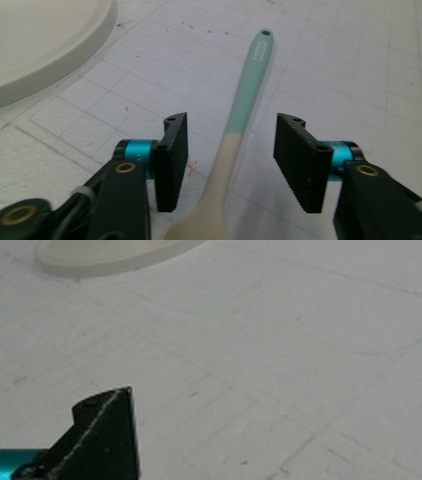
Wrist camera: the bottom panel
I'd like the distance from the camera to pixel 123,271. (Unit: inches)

Approximately 15.6 in.

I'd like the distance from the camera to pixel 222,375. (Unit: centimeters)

Estimated at 23.9 cm.

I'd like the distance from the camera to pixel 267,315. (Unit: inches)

Around 11.1 in.

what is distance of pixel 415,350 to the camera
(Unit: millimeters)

217 mm.

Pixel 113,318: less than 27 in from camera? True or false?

True.

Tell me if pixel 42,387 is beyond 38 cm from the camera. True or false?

False.

